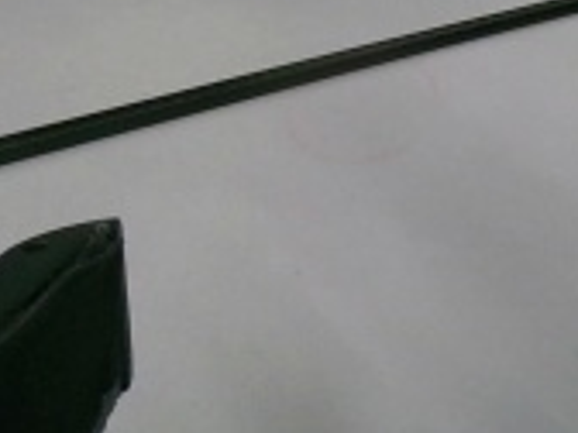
Operator: i need the depth for the point at (190, 108)
I need it in inches.
Robot: Approximately 8.0 inches
Operator: Compute the depth of the point at (345, 249) in camera coordinates. I need it in inches.
Robot: Approximately 6.6 inches
Operator: What is the distance between the camera and the point at (225, 372) (inches)?
Robot: Approximately 6.1 inches
